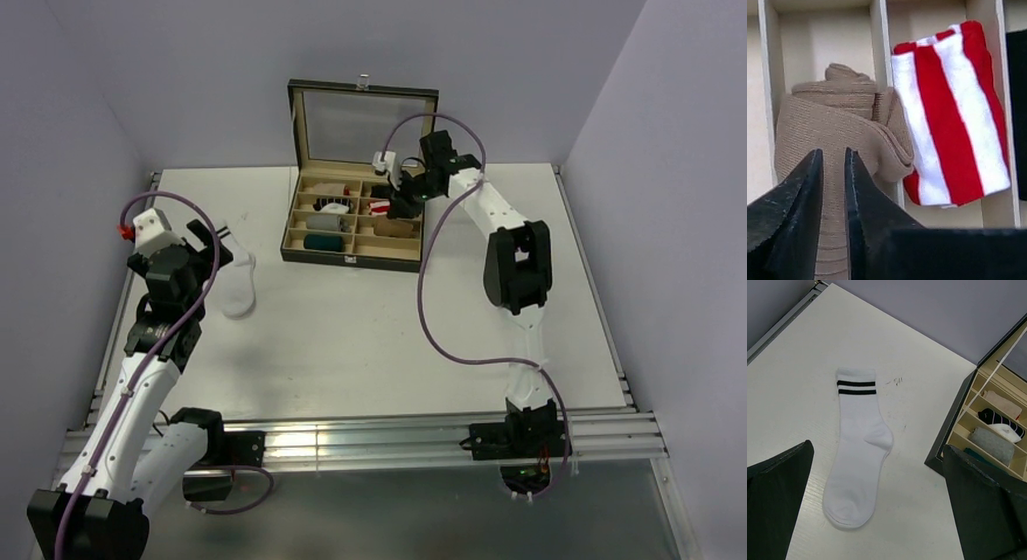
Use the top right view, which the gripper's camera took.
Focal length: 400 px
narrower than 9 centimetres, the folded red-and-white striped sock at (951,114)?
yes
Whats the length of the folded red-and-white striped sock at (951,114)
Answer in cm. Digits only.
8.4
Any idea how far the folded red-and-white striped sock at (951,114) is from the tan-brown sock at (839,108) in cm? Digits only.
5.4
